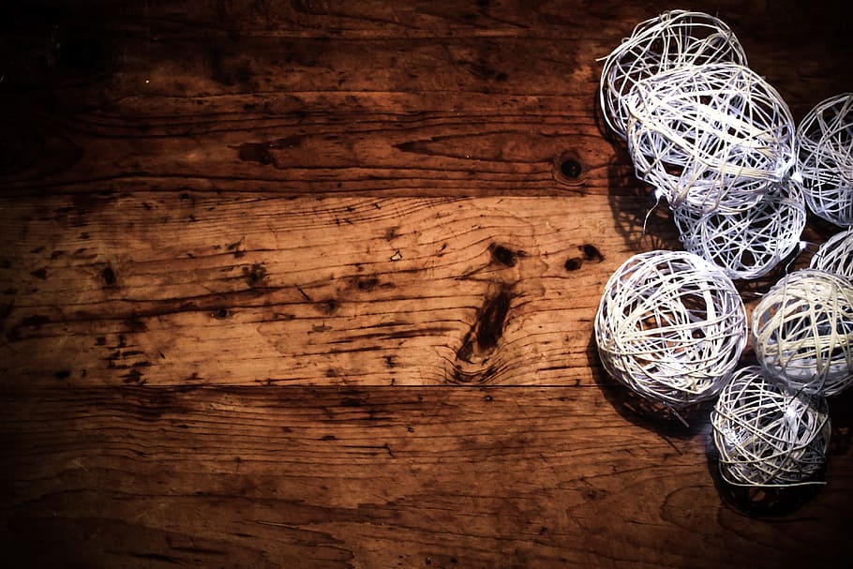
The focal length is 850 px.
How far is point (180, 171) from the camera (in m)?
0.499
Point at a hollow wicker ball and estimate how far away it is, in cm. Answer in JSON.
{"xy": [709, 135], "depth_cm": 43.3}
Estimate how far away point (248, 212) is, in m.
0.496
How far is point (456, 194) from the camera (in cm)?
49.4
